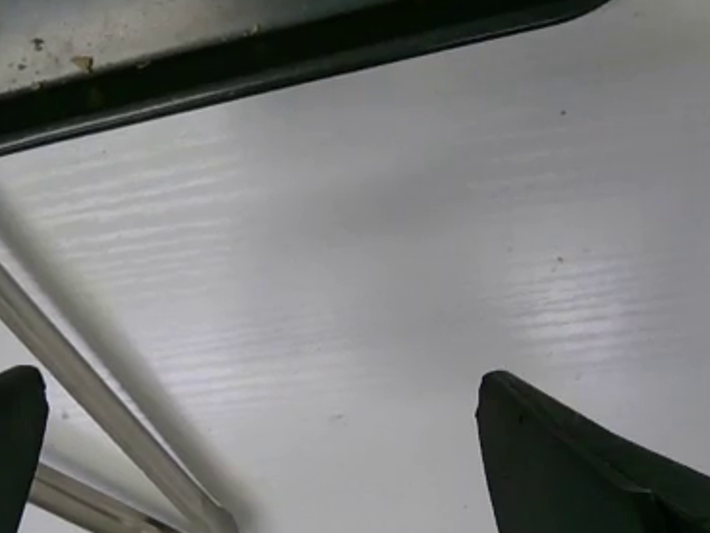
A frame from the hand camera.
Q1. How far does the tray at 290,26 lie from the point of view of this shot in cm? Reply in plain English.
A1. Close to 22.3 cm.

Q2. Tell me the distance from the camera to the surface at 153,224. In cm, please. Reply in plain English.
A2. Maybe 24.4 cm.

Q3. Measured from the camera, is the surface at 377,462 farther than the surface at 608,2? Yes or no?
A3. yes

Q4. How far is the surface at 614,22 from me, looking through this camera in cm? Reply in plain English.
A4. Maybe 22.7 cm.

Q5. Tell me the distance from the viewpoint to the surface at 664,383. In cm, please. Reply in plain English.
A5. 26.3 cm, roughly.

